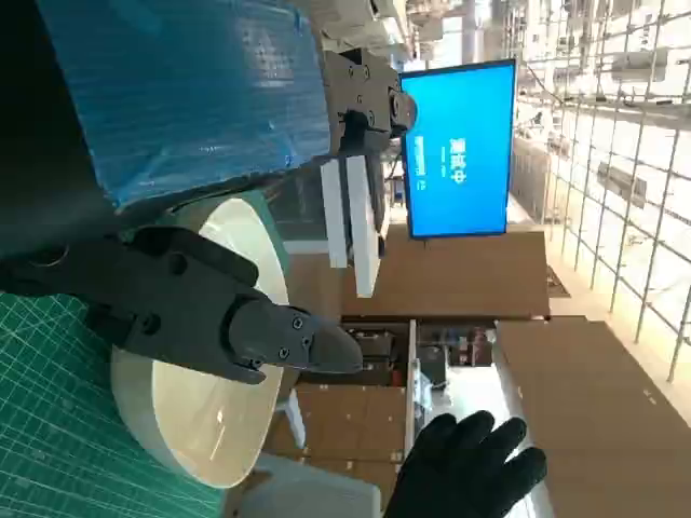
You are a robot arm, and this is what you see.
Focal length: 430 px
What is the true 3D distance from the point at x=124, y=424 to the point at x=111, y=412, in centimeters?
That's roughly 1.9 cm.

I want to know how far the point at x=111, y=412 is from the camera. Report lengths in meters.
The point at x=111, y=412 sits about 0.299 m away.

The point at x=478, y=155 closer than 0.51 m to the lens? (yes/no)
no

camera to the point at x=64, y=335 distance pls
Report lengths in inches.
Maybe 10.3 in.

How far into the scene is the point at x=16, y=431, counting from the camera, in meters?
Somewhere near 0.227 m.

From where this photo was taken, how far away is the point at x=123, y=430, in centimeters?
That's 31.0 cm.

